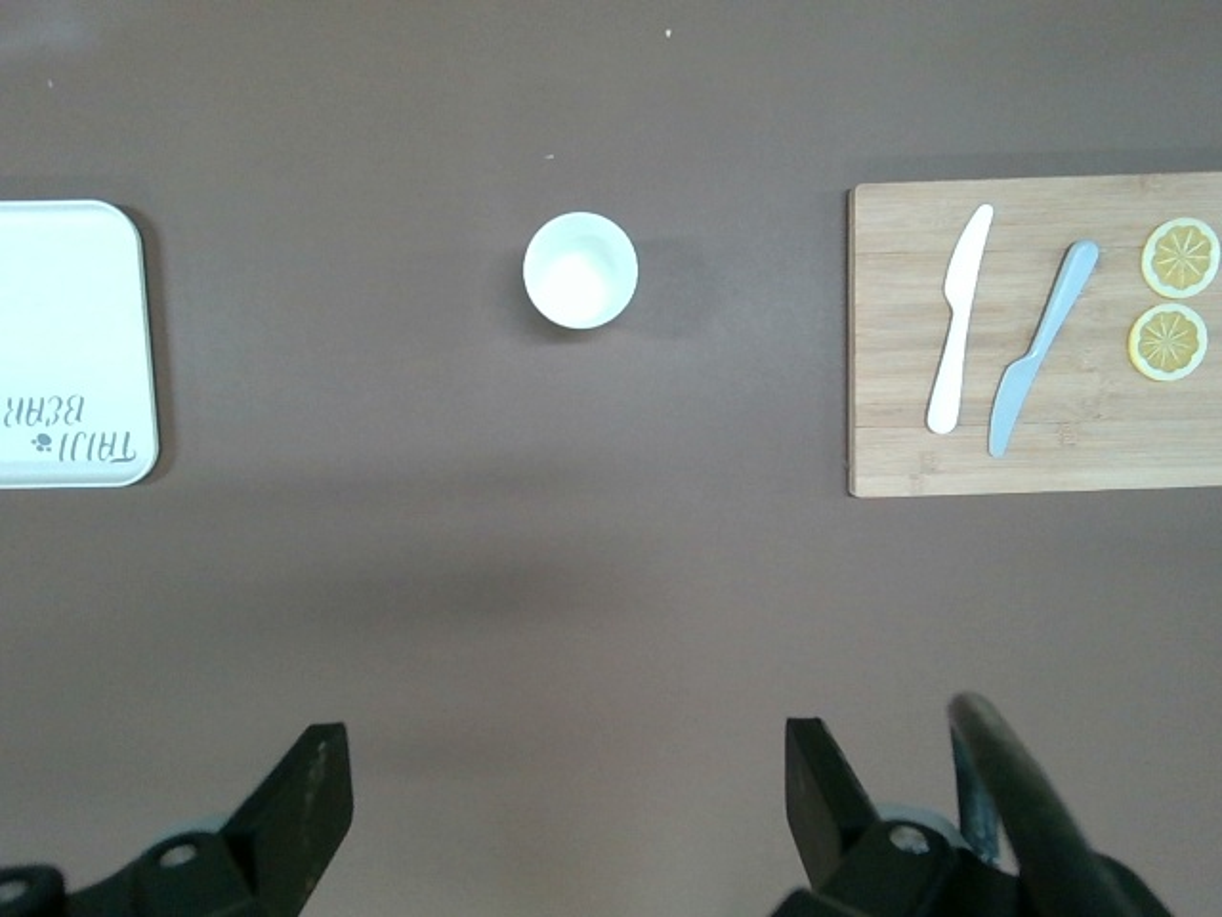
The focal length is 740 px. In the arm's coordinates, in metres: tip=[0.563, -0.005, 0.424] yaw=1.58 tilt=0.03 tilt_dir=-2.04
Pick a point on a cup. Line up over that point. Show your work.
Cup: pixel (579, 266)
Where the gripper would land: (611, 481)
Offset right in the image ≈ -0.020 m
Offset up in the image ≈ 0.165 m
Image right, in the arm's axes = (cos(yaw), sin(yaw)) = (cos(1.58), sin(1.58)) = (-0.009, 1.000)
Image up, in the arm's axes = (-sin(yaw), cos(yaw)) = (-1.000, -0.009)
Move = offset right × image right + offset up × image up = -0.020 × (-0.009, 1.000) + 0.165 × (-1.000, -0.009) = (-0.165, -0.021) m
New position = tip + move = (0.563, -0.005) + (-0.165, -0.021) = (0.398, -0.026) m
Distance to move = √((-0.165)² + (-0.021)²) = 0.166 m
Lined up already (within 0.02 m)? 0.166 ≥ 0.02, so no
